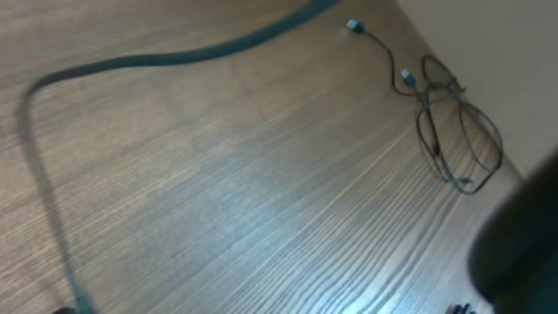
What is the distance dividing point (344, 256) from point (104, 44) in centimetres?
36.2

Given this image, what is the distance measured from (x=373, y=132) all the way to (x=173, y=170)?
13.15 inches

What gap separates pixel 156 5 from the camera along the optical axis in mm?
510

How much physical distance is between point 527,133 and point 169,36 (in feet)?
2.25

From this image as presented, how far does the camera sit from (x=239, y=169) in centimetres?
47.9

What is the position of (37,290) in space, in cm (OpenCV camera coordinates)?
(-18.9, 10.5, 31.7)

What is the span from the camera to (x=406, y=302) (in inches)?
21.35

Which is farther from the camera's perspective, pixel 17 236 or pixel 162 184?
pixel 162 184

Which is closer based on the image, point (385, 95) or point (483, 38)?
point (385, 95)

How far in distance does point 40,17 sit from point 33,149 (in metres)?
0.14

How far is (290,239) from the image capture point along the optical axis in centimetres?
47.8

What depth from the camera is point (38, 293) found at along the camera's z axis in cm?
31.6

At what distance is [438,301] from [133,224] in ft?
1.38

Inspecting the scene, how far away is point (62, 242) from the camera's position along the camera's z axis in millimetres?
342

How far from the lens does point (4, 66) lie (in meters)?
0.38

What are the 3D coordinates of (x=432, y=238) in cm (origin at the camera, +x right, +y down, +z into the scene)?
(22.0, 11.8, 62.5)

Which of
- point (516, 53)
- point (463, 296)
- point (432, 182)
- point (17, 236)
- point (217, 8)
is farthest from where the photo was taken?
point (516, 53)

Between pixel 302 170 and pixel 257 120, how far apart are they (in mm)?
83

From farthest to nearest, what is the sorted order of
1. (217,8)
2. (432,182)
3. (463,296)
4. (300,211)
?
(432,182) > (463,296) > (217,8) > (300,211)

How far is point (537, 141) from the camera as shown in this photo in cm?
82.6

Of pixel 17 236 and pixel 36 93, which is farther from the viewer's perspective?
pixel 36 93

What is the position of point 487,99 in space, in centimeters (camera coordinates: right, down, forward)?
(39.8, -10.8, 84.8)

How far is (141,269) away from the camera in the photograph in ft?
1.21
